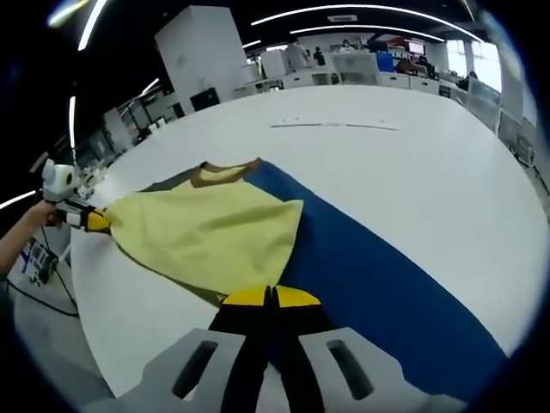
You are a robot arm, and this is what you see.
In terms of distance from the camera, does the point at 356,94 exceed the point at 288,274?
yep

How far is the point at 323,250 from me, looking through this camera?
The camera is 14.6 cm from the point at 323,250.

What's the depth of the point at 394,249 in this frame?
Maybe 12.6 cm.

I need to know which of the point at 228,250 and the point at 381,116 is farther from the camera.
The point at 381,116, I'd say.

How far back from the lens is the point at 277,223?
About 16.8 cm.

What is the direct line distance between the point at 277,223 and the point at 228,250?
My estimate is 5.2 cm.

